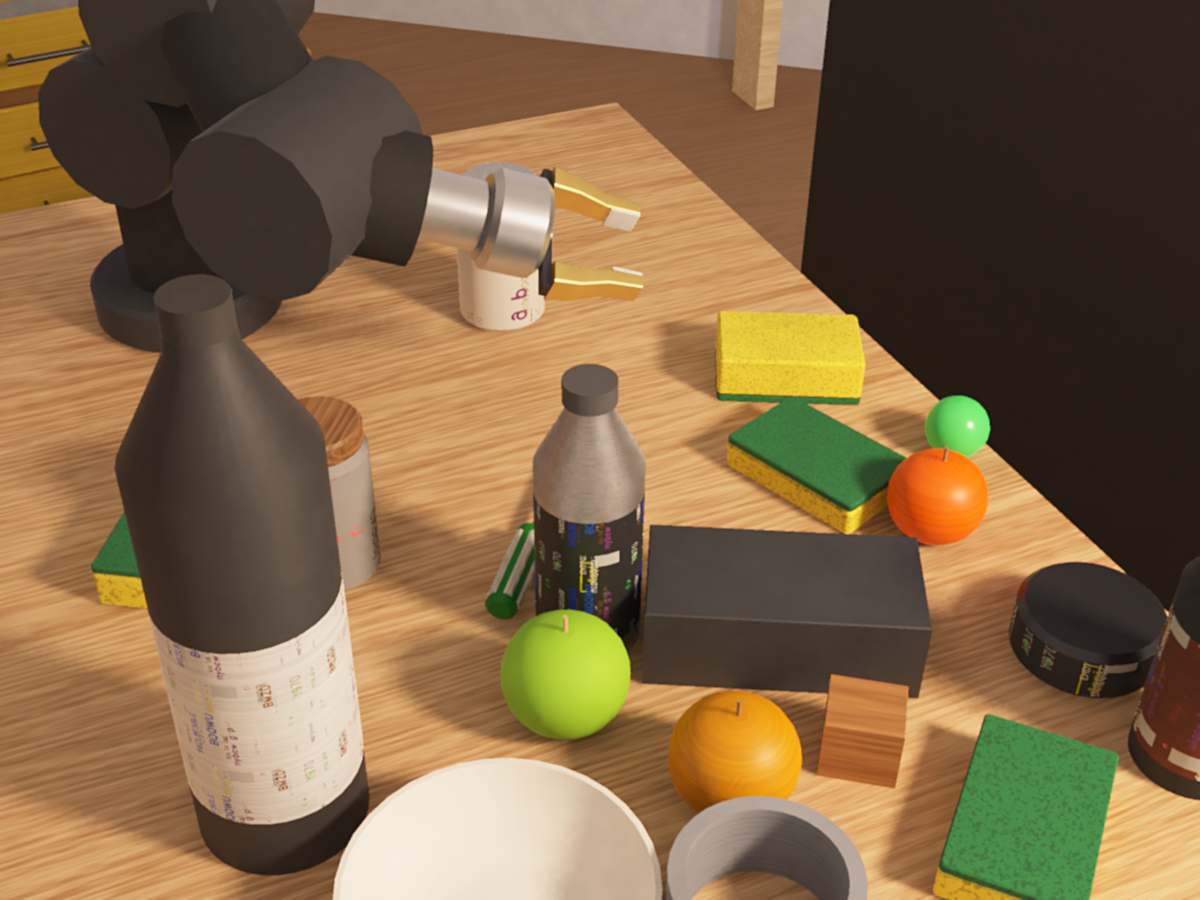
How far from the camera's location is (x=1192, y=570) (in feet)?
2.44

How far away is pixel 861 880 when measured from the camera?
0.69 metres

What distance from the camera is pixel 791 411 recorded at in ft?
3.34

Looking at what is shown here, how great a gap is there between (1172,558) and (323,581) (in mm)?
848

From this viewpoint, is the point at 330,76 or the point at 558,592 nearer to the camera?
the point at 558,592

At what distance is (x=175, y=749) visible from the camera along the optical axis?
31.76 inches

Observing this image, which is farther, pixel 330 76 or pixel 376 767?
pixel 330 76

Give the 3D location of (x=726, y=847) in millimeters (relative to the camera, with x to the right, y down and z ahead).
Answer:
(62, 195, 731)

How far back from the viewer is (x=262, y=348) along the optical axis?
3.671 feet

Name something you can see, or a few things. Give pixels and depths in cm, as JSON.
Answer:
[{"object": "bottle", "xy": [590, 507], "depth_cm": 78.9}, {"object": "ball", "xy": [957, 425], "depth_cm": 99.2}]

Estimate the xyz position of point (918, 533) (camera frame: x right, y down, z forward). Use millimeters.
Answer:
(198, 52, 926)

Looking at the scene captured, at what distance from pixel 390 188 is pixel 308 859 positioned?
1.266 ft

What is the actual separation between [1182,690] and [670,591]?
0.886ft

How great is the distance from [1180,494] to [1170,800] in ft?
1.62

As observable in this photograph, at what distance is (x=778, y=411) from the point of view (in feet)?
3.34

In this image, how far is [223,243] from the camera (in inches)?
34.74

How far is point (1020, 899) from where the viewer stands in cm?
71.4

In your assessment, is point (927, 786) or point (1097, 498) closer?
point (927, 786)
